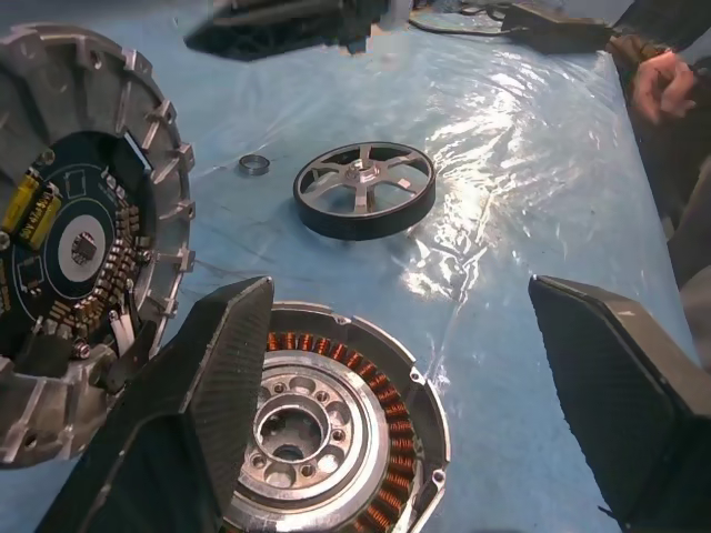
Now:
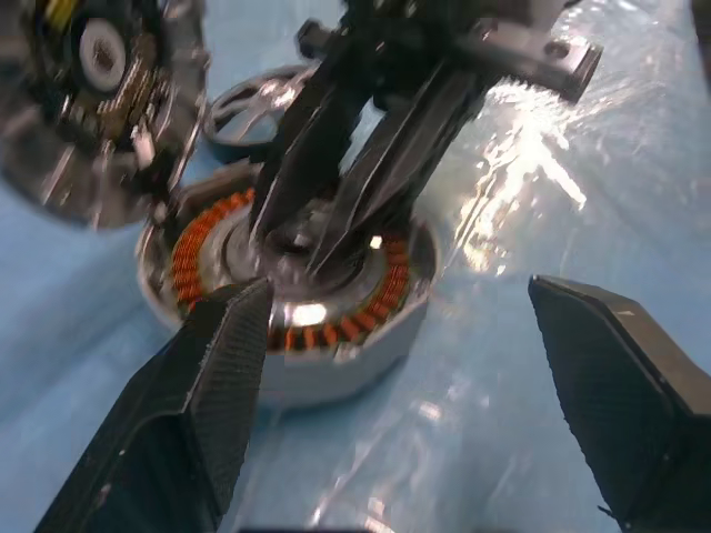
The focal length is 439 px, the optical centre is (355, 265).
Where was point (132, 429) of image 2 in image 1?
on the gripper
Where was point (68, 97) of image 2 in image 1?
[40, 317]
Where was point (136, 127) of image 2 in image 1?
[114, 312]
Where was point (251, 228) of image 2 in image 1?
hidden
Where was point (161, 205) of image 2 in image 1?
hidden
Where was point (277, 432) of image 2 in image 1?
out of view
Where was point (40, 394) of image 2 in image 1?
out of view
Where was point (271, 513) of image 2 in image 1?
out of view
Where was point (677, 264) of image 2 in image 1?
hidden
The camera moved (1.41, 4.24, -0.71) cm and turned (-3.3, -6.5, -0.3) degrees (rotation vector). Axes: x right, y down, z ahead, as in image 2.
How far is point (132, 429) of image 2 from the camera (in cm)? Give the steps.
In image 1: it moves with the camera, so can't triangulate
Depth: about 5.7 cm
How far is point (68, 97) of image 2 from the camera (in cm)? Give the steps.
In image 1: (40, 317)
Lens distortion: small
With the camera's turn undone = (40, 317) rotated by (3.3, 6.5, 0.3) degrees = (111, 287)
Disparity in y = 287 - 97 = 190 px
Pixels from centre = 287 - 265 = 22 px
Depth = (focal length * move down - pixels from centre * move ahead) / disparity = (439 * 4.24 - 22 * (-0.71)) / 190 = (1861.36 - (-15.62)) / 190 = 1876.98 / 190 = 9.9 cm
